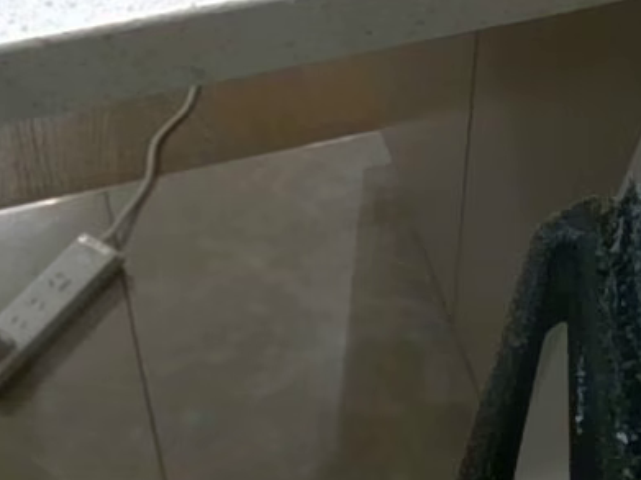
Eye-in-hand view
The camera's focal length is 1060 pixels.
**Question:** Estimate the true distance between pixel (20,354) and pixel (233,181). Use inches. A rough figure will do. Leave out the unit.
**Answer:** 13

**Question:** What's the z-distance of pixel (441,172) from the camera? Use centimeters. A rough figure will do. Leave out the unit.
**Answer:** 109

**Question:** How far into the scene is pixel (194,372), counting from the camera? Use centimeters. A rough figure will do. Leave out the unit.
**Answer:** 125

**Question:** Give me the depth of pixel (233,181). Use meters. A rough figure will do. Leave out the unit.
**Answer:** 1.41

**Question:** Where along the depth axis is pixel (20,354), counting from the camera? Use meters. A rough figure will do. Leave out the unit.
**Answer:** 1.25

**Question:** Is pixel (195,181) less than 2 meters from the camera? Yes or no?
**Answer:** Yes

